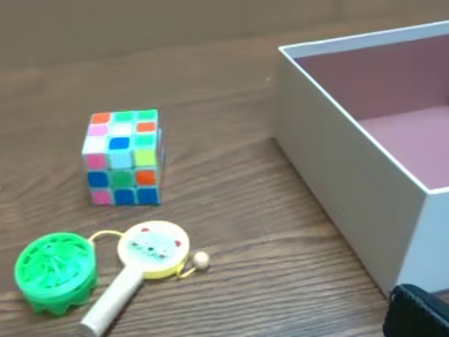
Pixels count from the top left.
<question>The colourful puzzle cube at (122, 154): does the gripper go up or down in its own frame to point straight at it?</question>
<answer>Down.</answer>
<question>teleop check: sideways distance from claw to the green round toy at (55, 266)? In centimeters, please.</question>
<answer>Left by 7.8 centimeters.</answer>
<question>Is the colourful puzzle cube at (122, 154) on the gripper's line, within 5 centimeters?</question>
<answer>No.</answer>
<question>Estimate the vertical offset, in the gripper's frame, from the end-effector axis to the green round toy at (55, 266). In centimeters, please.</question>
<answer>Down by 12.4 centimeters.</answer>
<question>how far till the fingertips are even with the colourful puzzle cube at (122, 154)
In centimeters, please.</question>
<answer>22.0 centimeters.</answer>
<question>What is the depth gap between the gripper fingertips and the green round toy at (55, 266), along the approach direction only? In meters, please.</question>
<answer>0.149 meters.</answer>
